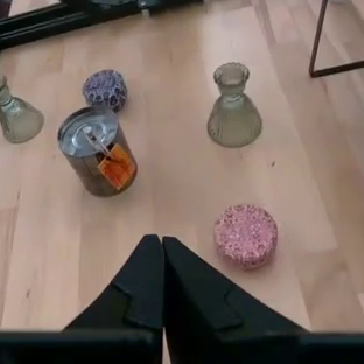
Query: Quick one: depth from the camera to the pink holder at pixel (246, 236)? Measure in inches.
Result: About 14.7 inches
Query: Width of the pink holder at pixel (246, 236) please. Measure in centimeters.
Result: About 5.9 centimeters
